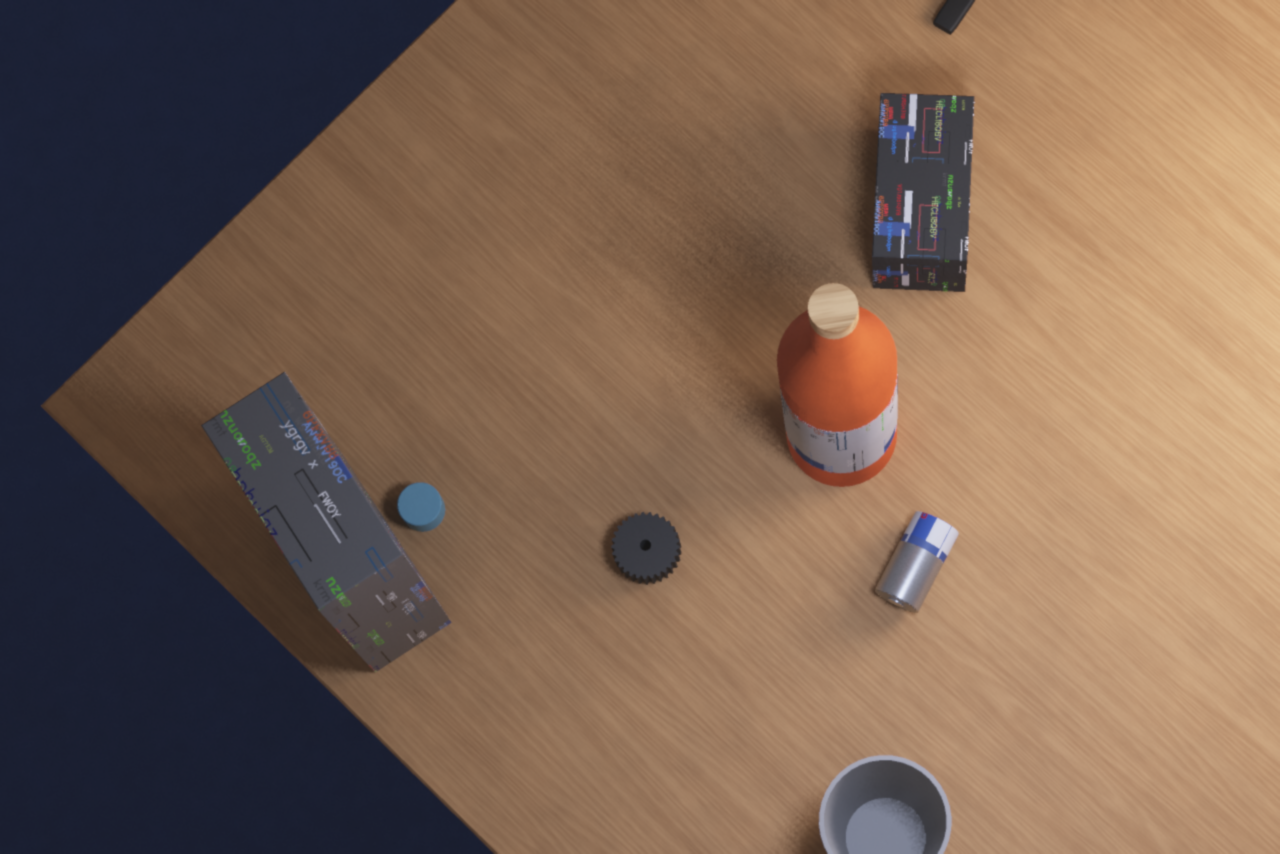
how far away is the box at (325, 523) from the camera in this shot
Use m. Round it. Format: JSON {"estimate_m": 1.9}
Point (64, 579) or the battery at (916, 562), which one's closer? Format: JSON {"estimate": "battery at (916, 562)"}
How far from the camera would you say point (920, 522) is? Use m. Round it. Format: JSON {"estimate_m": 2.1}
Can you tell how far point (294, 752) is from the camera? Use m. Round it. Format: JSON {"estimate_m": 2.9}
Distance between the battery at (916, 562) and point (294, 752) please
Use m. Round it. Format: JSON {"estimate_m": 1.0}
